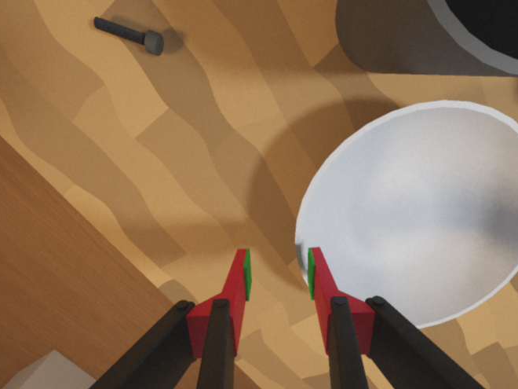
**The gripper must shift which way to line up with the bowl at pixel [427, 208], left or right?**
Right.

**The gripper must shift which way to line up with the bolt at pixel [133, 35], left or right?**
Left.

**The gripper must shift which way to line up with the point at [121, 11], left or right?**
Left.

**If I want the fingers aimed exactly at the point at [293, 148], how do I shift them without going forward? Roughly is fine.**
1 cm to the right, 6 cm up.

